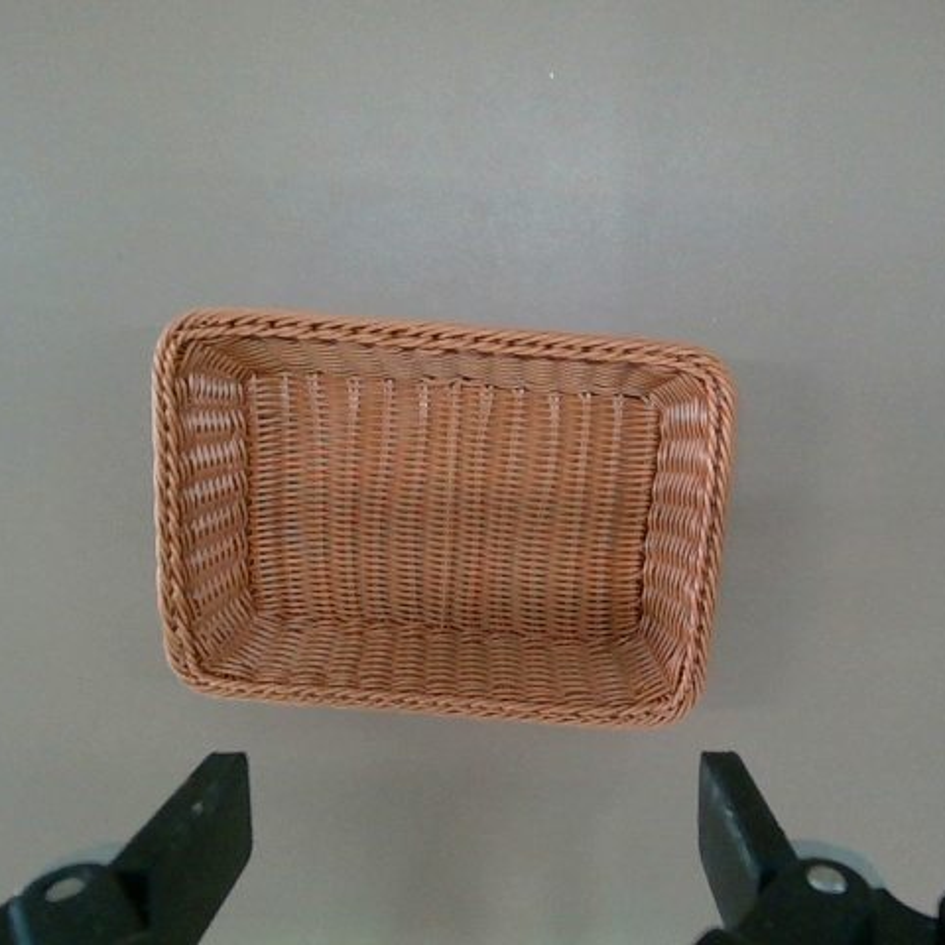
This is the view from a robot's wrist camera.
the brown basket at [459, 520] left-right offset from the fingertips: 0.03 m left
